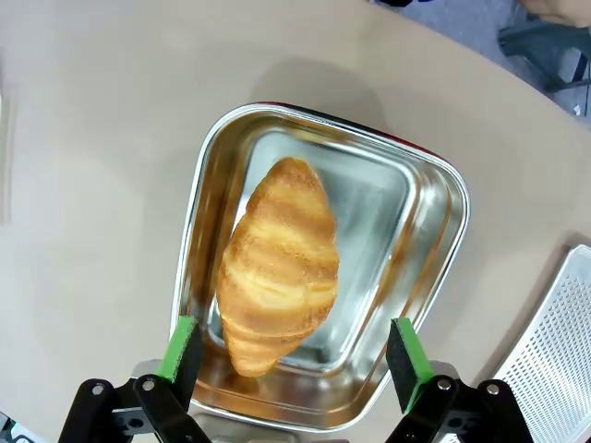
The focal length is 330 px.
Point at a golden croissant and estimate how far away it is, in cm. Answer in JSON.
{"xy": [278, 285], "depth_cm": 16.8}
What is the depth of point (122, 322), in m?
0.237
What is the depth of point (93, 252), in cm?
21.6
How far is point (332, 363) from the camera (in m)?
0.234
